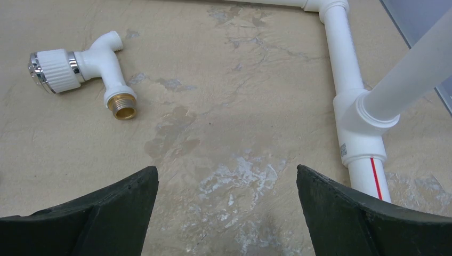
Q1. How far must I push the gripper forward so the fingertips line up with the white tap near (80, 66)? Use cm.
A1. 10.8 centimeters

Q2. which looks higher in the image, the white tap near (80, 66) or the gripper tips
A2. The white tap near (80, 66)

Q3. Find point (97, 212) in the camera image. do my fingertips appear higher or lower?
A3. Higher

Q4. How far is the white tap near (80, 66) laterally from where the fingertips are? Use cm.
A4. Left: 13.8 centimeters

